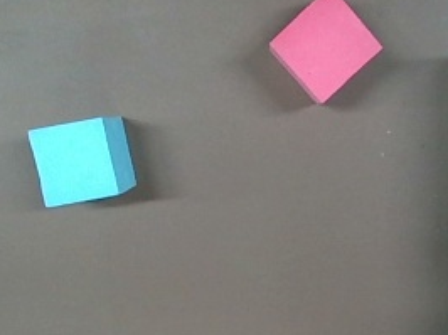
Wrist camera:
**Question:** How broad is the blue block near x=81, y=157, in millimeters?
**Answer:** 73

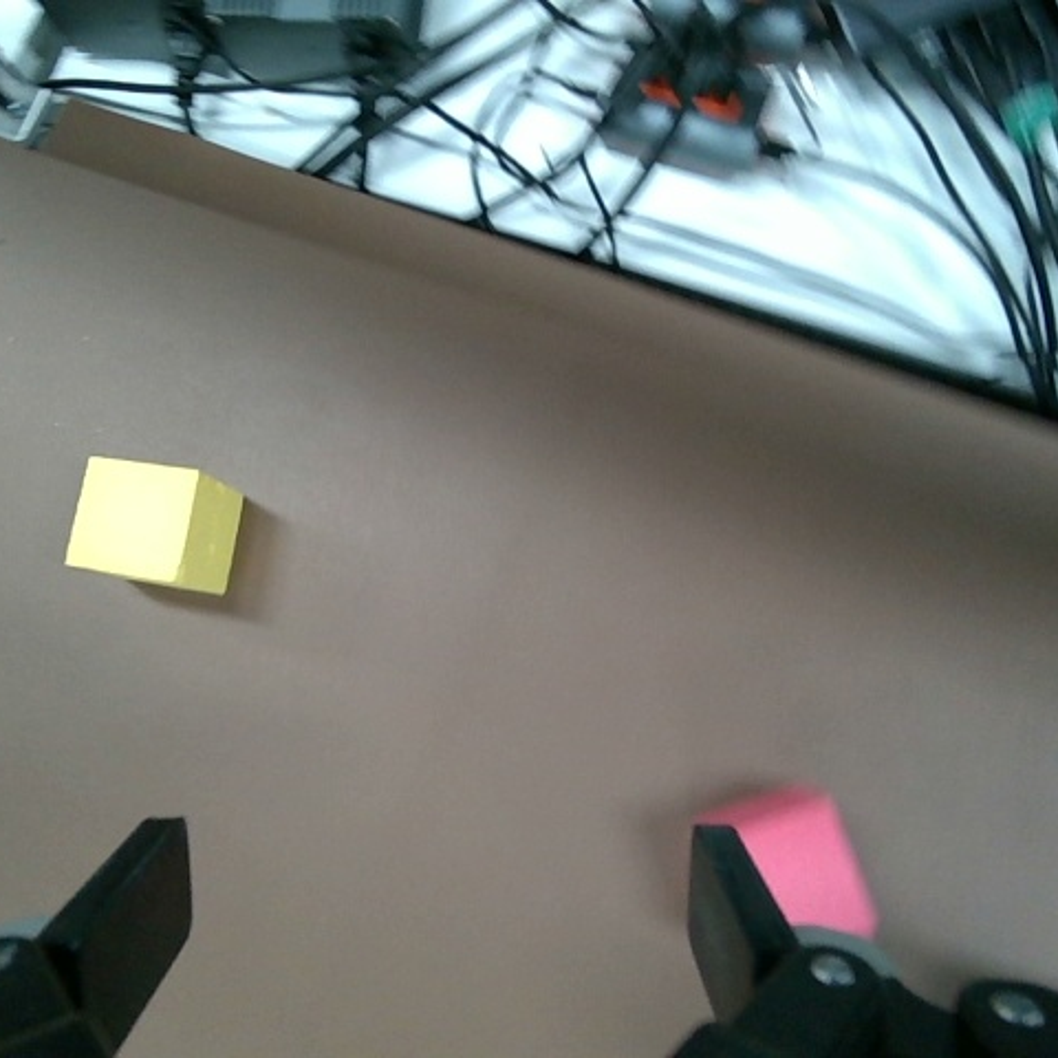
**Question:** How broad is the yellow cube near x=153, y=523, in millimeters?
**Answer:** 84

